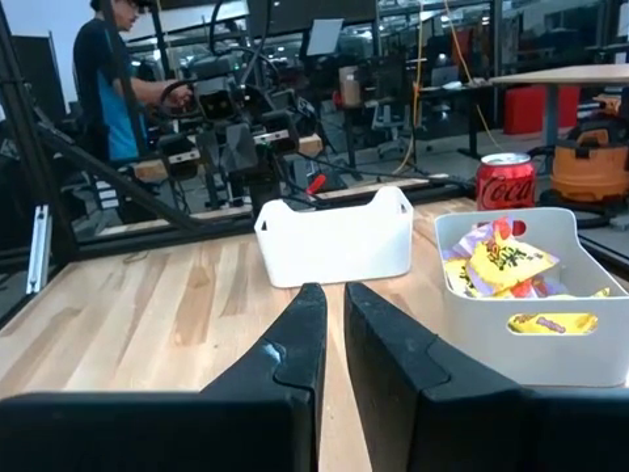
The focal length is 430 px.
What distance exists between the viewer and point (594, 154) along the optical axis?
2.762m

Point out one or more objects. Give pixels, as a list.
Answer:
- person (114, 79)

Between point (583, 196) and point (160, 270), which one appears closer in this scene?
point (160, 270)

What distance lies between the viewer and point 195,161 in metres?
0.590

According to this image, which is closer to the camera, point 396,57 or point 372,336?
point 372,336

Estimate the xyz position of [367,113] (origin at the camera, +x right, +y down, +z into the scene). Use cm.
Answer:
(49.5, -115.5, 403.5)

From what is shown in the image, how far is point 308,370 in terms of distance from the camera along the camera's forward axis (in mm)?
64

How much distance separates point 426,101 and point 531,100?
3.354ft

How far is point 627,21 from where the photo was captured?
3.157 m

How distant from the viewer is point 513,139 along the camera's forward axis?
166.25 inches

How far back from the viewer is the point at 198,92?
22.02 inches

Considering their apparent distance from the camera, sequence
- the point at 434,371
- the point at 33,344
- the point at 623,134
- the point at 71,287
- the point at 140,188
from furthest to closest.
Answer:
the point at 623,134
the point at 140,188
the point at 71,287
the point at 33,344
the point at 434,371

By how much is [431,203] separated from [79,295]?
599 mm

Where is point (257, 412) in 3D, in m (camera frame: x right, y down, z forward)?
(-0.005, 0.014, 0.035)

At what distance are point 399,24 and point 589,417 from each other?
399.1 cm

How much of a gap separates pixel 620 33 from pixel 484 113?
1.155m

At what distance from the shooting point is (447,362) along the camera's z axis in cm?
6.8

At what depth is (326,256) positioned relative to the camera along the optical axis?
0.516m
